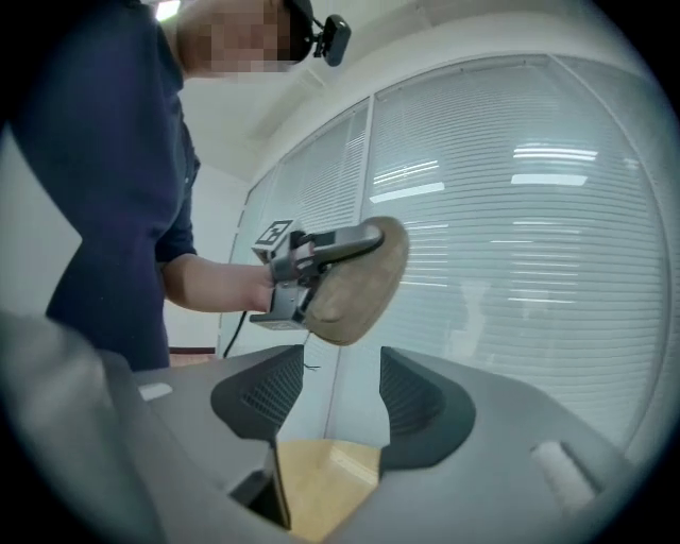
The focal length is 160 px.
**camera to the point at (216,153) distance pls
[1] 257.6 centimetres
[2] 151.2 centimetres**
2

**Please tell me the depth of the point at (268,294) as seen from the camera.
[1] 12.1 centimetres
[2] 21.3 centimetres**
2

**Along the viewing direction, how far away is the point at (360,137)?
[1] 69.4 centimetres
[2] 226.4 centimetres
[3] 125.3 centimetres**
1

**distance camera the point at (275,241)
[1] 8.0 centimetres
[2] 22.1 centimetres
[3] 13.3 centimetres
[4] 4.8 centimetres**
2

**Work out how far the point at (310,162) is from the camera's viewpoint.
[1] 455.3 centimetres
[2] 99.1 centimetres
[3] 975.8 centimetres
[4] 212.5 centimetres**
2

